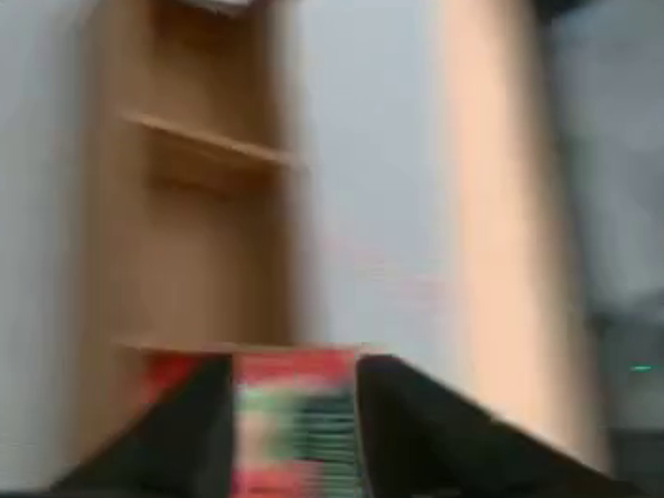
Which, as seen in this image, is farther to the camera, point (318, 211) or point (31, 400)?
point (318, 211)

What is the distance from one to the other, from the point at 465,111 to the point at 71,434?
0.337 m

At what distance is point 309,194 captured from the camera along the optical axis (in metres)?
0.311

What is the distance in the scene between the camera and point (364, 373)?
98mm

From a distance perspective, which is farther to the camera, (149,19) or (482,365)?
(482,365)

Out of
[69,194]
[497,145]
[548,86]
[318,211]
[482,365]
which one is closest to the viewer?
[69,194]

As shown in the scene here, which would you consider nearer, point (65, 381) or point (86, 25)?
point (65, 381)

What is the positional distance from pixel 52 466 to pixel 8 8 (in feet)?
0.584

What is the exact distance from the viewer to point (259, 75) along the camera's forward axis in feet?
0.808

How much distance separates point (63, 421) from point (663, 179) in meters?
3.230

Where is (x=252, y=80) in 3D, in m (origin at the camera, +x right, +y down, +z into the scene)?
(-0.033, -0.068, 0.248)

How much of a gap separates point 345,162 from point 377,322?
0.288ft

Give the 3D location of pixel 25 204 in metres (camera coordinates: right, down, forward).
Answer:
(-0.112, -0.017, 0.211)

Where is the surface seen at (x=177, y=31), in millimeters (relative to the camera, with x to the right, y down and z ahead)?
(-66, -92, 254)

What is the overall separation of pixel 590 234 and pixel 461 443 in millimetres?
417

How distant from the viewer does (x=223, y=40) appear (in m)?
0.260

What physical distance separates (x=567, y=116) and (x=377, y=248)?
24.3cm

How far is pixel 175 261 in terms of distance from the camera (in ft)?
0.776

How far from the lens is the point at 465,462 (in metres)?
0.068

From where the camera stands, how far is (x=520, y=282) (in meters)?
0.414

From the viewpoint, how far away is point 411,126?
15.28 inches

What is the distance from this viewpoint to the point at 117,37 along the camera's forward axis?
8.48 inches

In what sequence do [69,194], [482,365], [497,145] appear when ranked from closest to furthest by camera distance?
1. [69,194]
2. [482,365]
3. [497,145]
